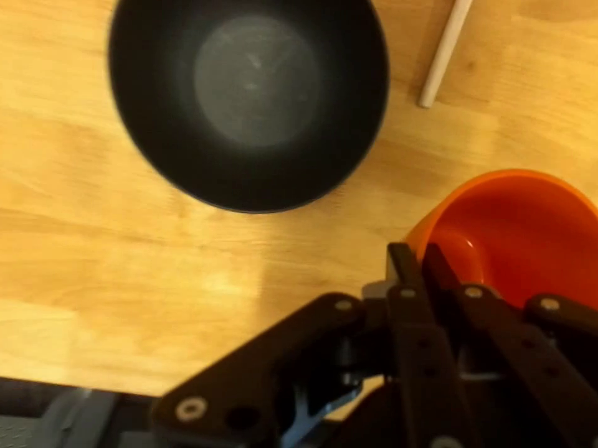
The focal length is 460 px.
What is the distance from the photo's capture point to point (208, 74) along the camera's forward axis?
349 millimetres

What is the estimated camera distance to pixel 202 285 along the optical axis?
399 mm

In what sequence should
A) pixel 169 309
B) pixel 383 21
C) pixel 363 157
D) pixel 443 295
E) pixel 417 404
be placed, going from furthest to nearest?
pixel 169 309, pixel 383 21, pixel 363 157, pixel 443 295, pixel 417 404

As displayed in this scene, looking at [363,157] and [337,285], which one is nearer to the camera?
[363,157]

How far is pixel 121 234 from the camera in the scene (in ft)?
1.268

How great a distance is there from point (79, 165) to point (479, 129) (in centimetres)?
32.1

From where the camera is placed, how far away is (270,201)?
32.7 cm

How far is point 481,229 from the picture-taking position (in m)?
0.215

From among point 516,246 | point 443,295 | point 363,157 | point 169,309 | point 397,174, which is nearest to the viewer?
point 443,295

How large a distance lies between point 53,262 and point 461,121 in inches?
13.92

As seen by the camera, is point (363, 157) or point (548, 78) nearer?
point (363, 157)

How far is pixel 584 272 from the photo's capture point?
0.168 meters

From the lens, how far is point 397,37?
0.347 metres

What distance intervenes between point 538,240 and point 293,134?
0.220 m

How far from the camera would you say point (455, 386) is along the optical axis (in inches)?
3.21

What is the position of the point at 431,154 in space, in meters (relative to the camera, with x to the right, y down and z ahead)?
(0.110, -0.058, 0.372)

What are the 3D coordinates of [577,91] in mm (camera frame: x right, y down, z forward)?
(229, -110, 360)

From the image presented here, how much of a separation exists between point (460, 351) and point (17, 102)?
369 mm

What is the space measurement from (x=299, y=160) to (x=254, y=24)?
4.09 inches

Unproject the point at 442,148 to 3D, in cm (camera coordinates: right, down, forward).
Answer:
(11.9, -6.3, 37.1)

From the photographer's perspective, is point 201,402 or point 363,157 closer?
point 201,402

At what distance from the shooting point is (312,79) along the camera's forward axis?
13.83 inches

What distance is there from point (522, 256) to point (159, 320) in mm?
311
